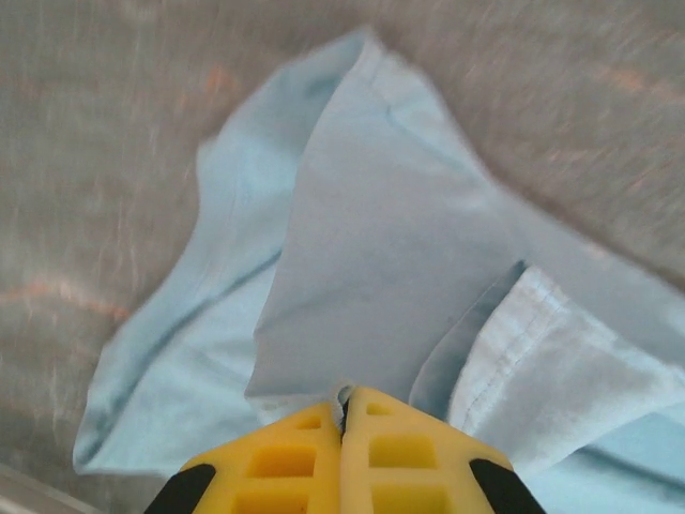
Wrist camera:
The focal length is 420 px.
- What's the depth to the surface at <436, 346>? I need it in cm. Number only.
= 24.9
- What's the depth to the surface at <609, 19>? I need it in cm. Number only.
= 24.3
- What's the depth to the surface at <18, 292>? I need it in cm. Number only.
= 24.6
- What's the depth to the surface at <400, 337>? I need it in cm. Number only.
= 24.7
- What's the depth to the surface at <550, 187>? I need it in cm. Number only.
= 25.1
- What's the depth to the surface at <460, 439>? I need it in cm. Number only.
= 7.0
